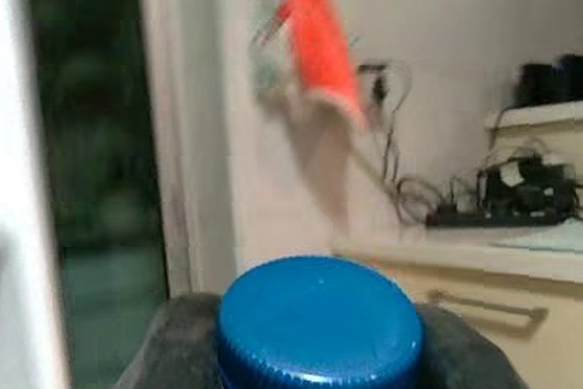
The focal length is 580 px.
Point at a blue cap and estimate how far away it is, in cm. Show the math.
Location: (321, 340)
Edge pixels: (219, 352), (419, 352)
Size in pixels = 419 - 219 = 200 px
Real size: about 2.6 cm
Distance from the camera = focal length * real size / size in pixels = 580 * 2.6 / 200 = 7.5 cm
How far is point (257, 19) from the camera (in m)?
0.864
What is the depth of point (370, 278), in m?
0.088
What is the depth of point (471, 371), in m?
0.072
